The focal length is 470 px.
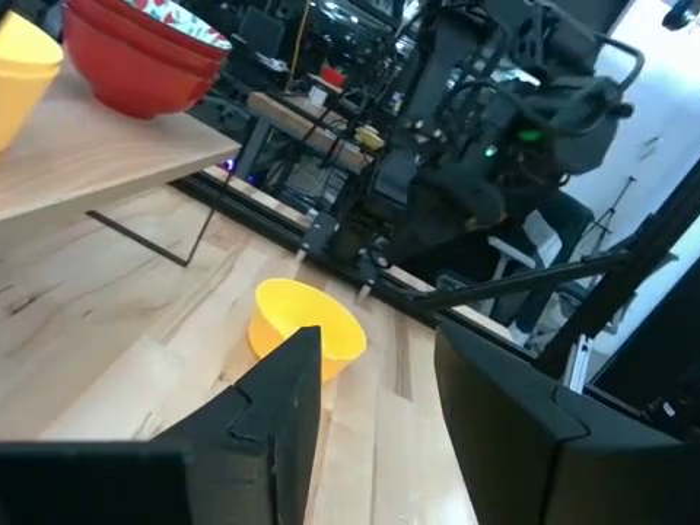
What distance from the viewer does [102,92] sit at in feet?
1.103

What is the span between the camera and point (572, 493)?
0.186ft

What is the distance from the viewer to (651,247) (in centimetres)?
63.6

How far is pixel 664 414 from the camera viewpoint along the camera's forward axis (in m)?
0.771

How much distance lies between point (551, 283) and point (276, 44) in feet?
14.064

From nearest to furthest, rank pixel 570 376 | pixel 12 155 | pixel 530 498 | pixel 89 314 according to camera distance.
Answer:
pixel 530 498
pixel 12 155
pixel 89 314
pixel 570 376

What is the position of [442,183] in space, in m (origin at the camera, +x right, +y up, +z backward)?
(0.085, 0.073, -0.436)

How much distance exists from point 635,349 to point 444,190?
117.32 inches

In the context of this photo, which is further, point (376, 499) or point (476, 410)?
point (376, 499)

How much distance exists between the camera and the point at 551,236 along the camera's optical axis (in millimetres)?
2165

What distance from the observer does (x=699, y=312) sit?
101.35 inches

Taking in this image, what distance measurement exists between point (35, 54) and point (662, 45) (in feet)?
15.262

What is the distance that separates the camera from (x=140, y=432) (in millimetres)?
307

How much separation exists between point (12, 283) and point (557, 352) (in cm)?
69.3

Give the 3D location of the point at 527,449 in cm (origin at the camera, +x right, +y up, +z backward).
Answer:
(2.5, -2.6, -6.7)

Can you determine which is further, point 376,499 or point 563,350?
point 563,350

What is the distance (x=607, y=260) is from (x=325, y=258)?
1.287 ft

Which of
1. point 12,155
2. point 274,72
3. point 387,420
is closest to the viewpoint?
point 12,155

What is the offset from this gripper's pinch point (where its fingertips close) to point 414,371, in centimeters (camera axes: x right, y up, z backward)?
(7.2, -11.3, -47.1)

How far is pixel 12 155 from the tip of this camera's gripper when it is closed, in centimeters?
21.6

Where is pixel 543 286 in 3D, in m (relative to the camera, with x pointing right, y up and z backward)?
(0.277, -0.035, -0.683)

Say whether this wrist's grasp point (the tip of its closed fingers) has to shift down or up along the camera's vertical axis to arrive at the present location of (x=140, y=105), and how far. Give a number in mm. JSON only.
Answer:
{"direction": "up", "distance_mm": 136}

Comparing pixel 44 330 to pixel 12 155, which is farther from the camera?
pixel 44 330

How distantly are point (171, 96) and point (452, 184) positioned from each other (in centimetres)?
24.6

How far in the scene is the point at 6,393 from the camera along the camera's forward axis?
281 mm

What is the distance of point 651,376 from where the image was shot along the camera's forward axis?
2.673 meters

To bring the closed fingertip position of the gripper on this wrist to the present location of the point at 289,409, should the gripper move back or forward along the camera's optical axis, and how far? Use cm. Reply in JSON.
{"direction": "back", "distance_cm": 4.2}
